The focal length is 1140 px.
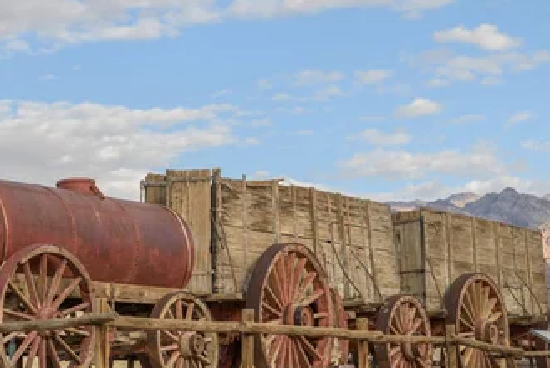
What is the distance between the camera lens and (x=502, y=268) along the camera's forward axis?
23225 mm

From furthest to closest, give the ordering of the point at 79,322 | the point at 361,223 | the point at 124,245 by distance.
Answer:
the point at 361,223 > the point at 124,245 > the point at 79,322

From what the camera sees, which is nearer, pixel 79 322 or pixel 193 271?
pixel 79 322

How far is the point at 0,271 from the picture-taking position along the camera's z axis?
41.6 ft

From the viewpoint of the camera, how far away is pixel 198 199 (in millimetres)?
16343

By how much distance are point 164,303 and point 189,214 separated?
6.61 ft

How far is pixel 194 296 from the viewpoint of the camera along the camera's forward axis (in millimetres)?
15281

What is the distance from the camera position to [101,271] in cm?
1439

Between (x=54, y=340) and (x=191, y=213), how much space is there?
146 inches

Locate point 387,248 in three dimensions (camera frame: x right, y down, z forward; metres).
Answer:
(1.96, 1.13, 20.02)

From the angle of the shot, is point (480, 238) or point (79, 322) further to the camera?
point (480, 238)

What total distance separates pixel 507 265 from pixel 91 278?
11722 millimetres

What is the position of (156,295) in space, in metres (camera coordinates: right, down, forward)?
(-1.57, 1.47, 15.00)

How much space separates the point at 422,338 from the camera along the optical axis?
16116mm

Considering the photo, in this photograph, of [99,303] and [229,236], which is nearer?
[99,303]

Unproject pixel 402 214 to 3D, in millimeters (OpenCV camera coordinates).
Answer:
(2314, 567, 20829)

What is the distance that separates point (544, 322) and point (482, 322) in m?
3.70

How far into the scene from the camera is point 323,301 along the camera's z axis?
17.2 meters

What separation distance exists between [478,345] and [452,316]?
3.28m

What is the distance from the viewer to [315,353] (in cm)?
1666

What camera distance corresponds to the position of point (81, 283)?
1362cm

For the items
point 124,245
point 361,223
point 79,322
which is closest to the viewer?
point 79,322

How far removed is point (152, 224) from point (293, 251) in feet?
8.05
